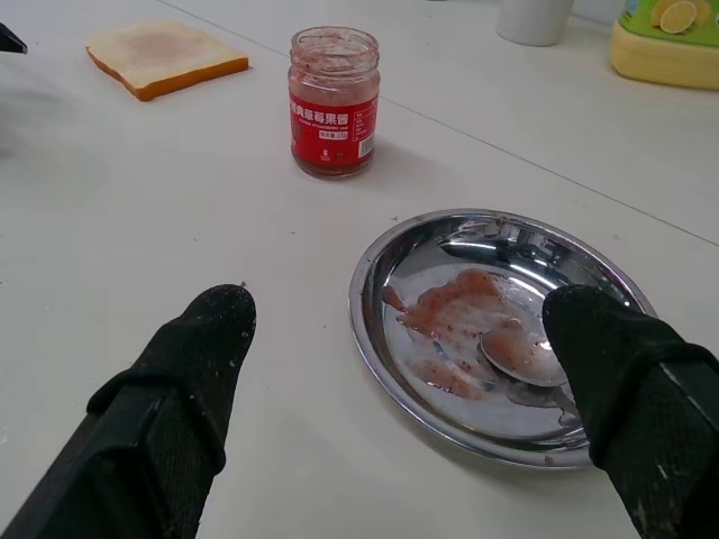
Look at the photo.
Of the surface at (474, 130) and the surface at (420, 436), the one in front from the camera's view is the surface at (420, 436).
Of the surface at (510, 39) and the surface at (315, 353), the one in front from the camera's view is the surface at (315, 353).
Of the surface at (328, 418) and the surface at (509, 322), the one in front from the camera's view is the surface at (328, 418).
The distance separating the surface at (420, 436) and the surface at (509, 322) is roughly 0.08 m.
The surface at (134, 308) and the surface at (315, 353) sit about 0.09 m from each other.
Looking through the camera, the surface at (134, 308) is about 0.22 m away.
